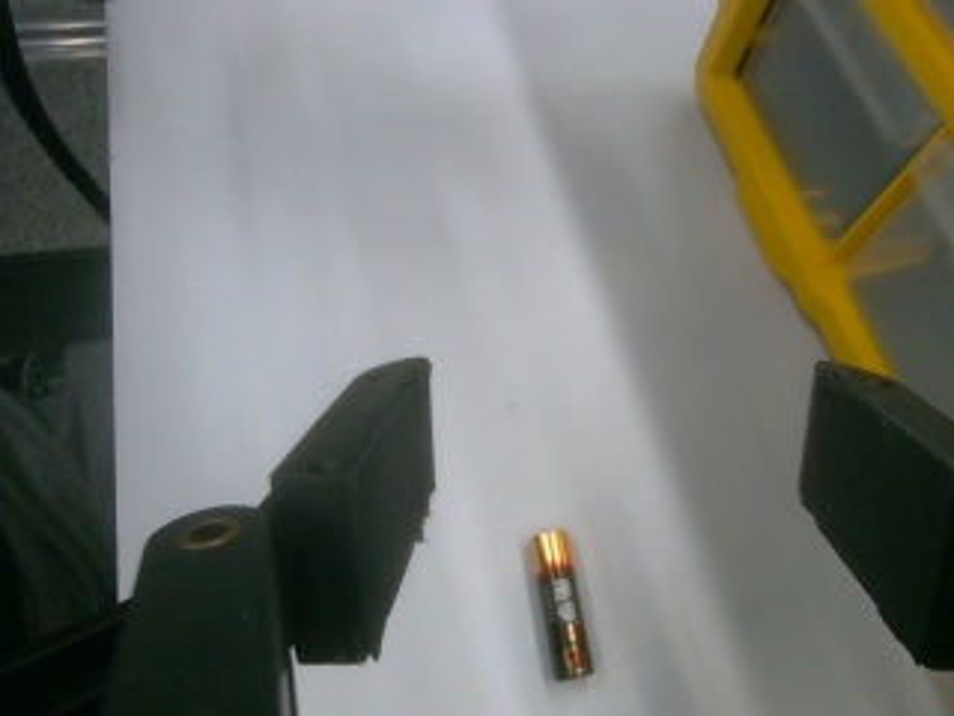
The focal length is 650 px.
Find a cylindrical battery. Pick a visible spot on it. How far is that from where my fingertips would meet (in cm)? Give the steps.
Where the fingertips would meet: pixel (610, 396), depth ≈ 11.2 cm
Cylindrical battery: pixel (553, 559), depth ≈ 22.4 cm
Ahead = object depth - fingertip depth = 22.4 - 11.2 = 11.2 cm
Right of the fingertips ≈ -1.1 cm
Down from the fingertips ≈ 6.3 cm
Distance = sqrt(ahead^2 + right^2 + down^2) = sqrt(11.2^2 + (-1.1)^2 + 6.3^2) = 12.9 cm
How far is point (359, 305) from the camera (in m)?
0.268
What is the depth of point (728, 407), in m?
0.279
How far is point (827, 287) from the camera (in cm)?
28.7
